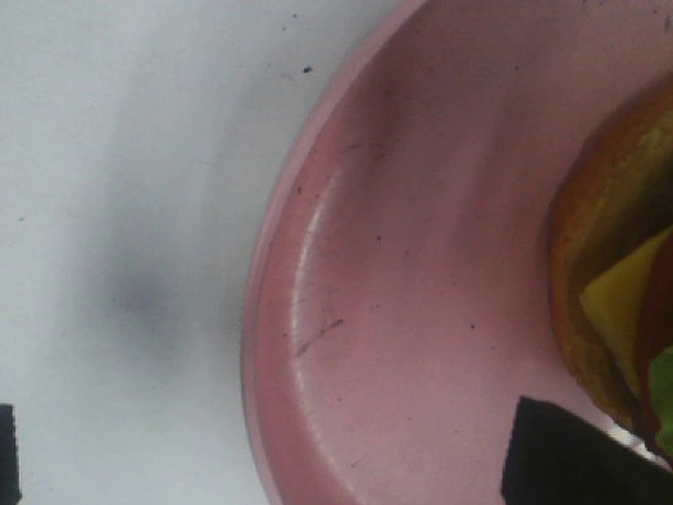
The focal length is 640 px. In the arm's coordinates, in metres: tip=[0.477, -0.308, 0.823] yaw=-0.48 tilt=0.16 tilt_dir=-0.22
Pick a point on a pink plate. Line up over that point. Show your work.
Pink plate: at (398, 339)
Going straight down, the gripper lands at: (223, 321)
Error right in the picture: about 0.050 m
Error up in the picture: about -0.005 m
Picture right, in the arm's axes = (cos(yaw), sin(yaw)) = (cos(-0.48), sin(-0.48)) = (0.887, -0.462)
Picture up, in the arm's axes = (-sin(yaw), cos(yaw)) = (0.462, 0.887)
Move = error right * picture right + error up * picture up = 0.050 * (0.887, -0.462) + (-0.005) * (0.462, 0.887) = (0.042, -0.028) m
Goal = tip + move = (0.477, -0.308) + (0.042, -0.028) = (0.519, -0.336) m
Length of the move = sqrt(0.042^2 + (-0.028)^2) = 0.050 m
Lined up before the move (within 0.02 m)? 0.050 >= 0.02, so no
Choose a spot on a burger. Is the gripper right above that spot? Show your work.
Burger: at (612, 210)
Going straight down, the gripper lands at: (223, 321)
Error right in the picture: about 0.092 m
Error up in the picture: about 0.036 m
Picture right, in the arm's axes = (cos(yaw), sin(yaw)) = (cos(-0.48), sin(-0.48)) = (0.887, -0.462)
Picture up, in the arm's axes = (-sin(yaw), cos(yaw)) = (0.462, 0.887)
Move = error right * picture right + error up * picture up = 0.092 * (0.887, -0.462) + 0.036 * (0.462, 0.887) = (0.098, -0.011) m
Goal = tip + move = (0.477, -0.308) + (0.098, -0.011) = (0.575, -0.319) m
Length of the move = sqrt(0.098^2 + (-0.011)^2) = 0.099 m
Lined up (within 0.02 m)? 0.099 >= 0.02, so no
